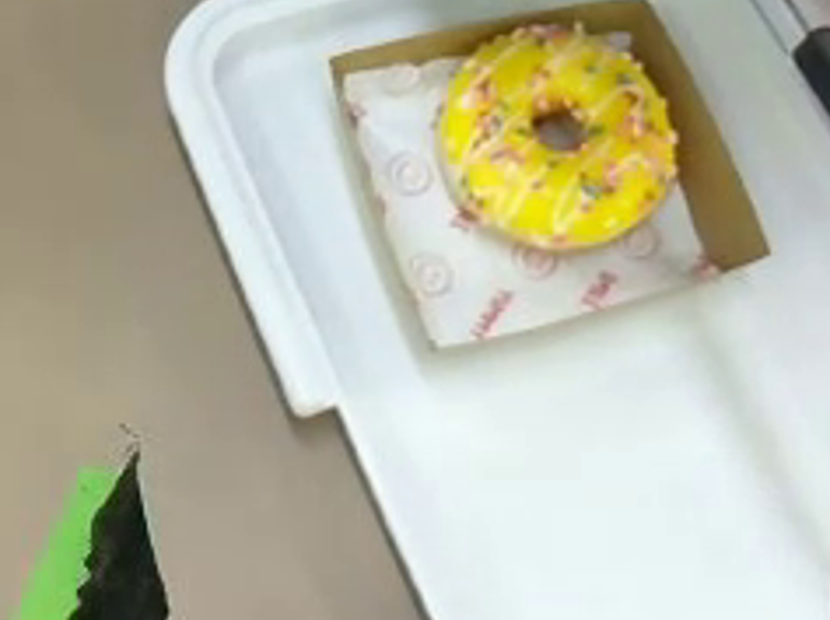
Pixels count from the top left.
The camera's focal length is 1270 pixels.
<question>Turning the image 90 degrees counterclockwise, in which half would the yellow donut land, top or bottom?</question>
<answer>top</answer>
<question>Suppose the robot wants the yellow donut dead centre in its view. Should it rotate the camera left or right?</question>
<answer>right</answer>
